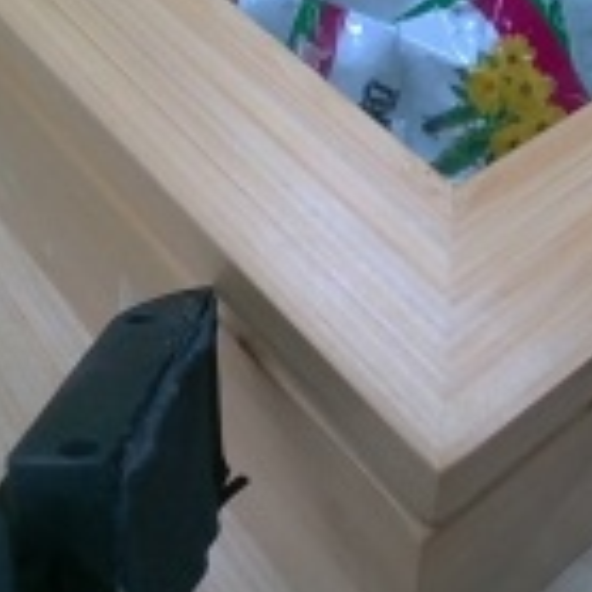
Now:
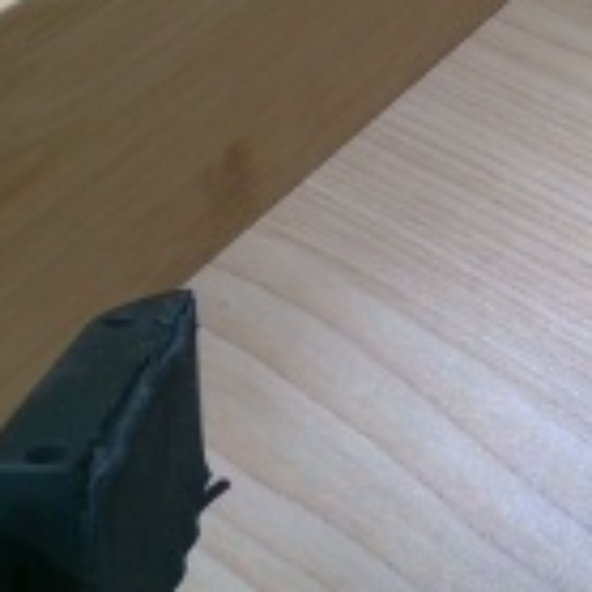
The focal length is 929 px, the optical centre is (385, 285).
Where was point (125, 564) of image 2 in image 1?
on the gripper
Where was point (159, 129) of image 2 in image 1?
out of view
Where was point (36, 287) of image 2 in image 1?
out of view
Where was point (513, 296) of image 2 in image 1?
out of view
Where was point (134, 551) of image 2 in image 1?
on the gripper
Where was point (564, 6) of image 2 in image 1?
out of view
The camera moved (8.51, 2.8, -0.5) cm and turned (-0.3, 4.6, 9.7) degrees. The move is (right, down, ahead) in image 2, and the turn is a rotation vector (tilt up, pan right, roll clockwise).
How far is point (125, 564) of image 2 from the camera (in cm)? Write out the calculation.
In image 1: it moves with the camera, so can't triangulate
Depth by eye ~ 7.2 cm
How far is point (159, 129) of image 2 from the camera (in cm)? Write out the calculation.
In image 1: out of view, so can't triangulate
Depth by eye ~ 15.7 cm
